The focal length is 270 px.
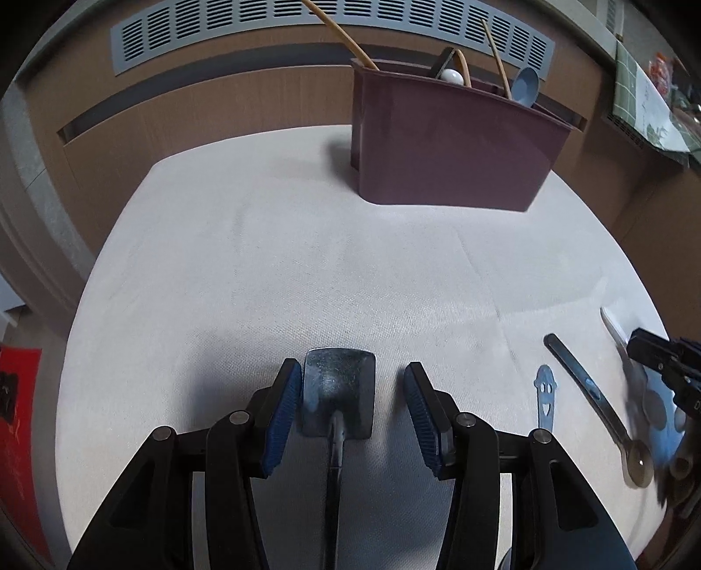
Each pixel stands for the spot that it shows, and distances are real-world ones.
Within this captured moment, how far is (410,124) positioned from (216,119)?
9.94 inches

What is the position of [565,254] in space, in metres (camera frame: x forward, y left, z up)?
(0.191, -0.201, 0.038)

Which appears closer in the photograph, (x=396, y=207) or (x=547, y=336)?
(x=547, y=336)

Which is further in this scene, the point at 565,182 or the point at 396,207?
the point at 565,182

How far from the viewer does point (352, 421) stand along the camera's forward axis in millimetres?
110

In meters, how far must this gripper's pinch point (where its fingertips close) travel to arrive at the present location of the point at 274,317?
0.048

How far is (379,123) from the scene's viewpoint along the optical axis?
0.487 ft

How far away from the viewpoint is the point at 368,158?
0.176 metres

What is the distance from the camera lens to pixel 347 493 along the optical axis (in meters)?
0.093

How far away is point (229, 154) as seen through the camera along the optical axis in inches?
9.71

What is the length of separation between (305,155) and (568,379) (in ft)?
0.962

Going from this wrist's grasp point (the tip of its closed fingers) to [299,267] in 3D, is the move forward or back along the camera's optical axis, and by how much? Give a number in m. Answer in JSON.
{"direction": "forward", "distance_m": 0.030}

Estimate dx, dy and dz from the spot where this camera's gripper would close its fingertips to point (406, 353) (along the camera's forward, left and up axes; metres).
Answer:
(0.003, -0.029, 0.005)

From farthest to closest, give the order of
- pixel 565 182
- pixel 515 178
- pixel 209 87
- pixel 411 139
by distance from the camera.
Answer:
pixel 565 182
pixel 209 87
pixel 515 178
pixel 411 139

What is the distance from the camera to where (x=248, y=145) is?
0.844 feet

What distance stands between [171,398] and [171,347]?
0.030 metres

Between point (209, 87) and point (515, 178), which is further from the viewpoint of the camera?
point (209, 87)

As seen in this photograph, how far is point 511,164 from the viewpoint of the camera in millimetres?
173

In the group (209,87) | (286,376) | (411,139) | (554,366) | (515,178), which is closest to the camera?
(286,376)

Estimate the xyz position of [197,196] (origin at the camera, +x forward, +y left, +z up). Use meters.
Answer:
(0.202, 0.138, 0.089)

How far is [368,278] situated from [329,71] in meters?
0.264

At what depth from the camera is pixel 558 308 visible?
0.155 meters

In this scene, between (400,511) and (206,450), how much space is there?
0.281 feet

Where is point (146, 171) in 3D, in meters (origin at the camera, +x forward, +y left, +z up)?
(0.268, 0.288, 0.175)

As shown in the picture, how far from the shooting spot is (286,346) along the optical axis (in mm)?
132

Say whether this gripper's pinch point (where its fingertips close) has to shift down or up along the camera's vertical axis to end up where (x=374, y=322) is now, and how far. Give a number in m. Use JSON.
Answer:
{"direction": "up", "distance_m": 0.021}

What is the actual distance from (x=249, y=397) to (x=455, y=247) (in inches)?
6.35
